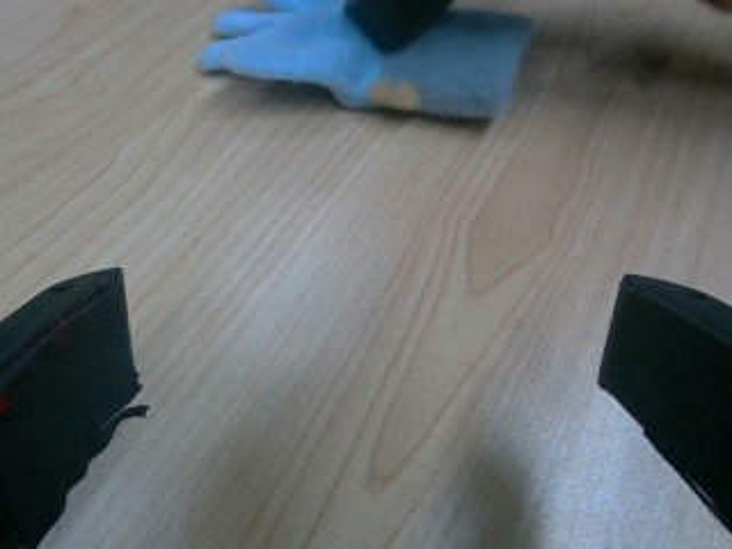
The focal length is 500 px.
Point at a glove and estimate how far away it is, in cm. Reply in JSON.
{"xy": [298, 42], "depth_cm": 18.4}
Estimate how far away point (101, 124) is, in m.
0.186
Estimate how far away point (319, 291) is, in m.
0.141
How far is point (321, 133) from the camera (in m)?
0.181
